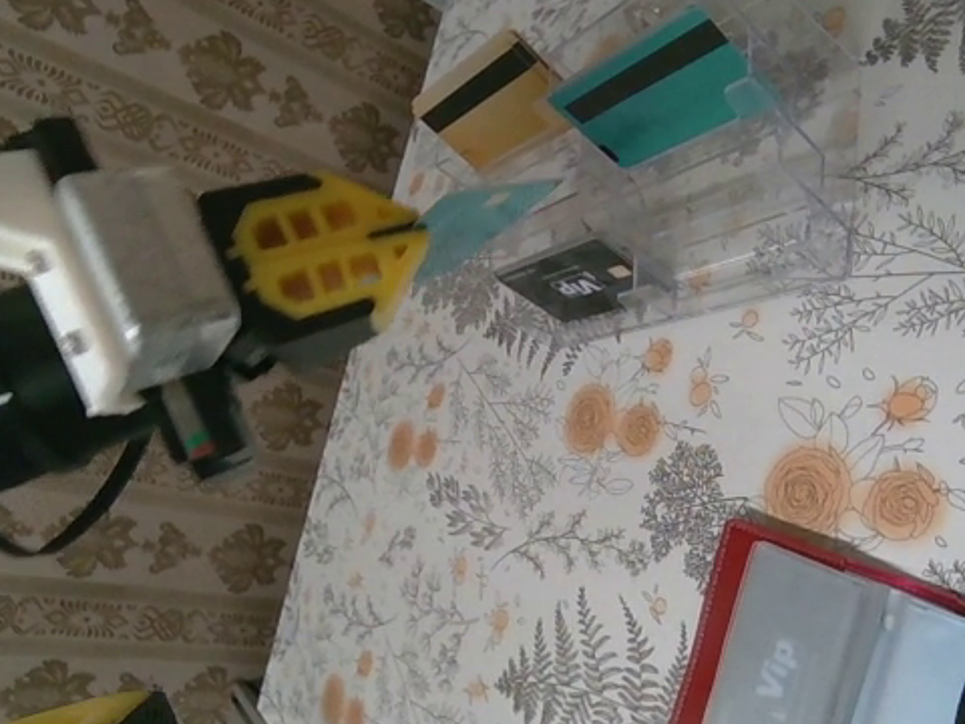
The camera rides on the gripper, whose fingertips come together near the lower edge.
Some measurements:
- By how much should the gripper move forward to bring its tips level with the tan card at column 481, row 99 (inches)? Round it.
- approx. 14in
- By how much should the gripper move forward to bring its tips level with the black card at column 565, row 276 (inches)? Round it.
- approx. 13in
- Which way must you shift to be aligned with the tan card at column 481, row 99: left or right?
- left
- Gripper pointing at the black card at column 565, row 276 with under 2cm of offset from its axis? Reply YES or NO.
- NO
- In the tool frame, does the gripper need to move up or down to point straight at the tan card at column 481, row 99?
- up
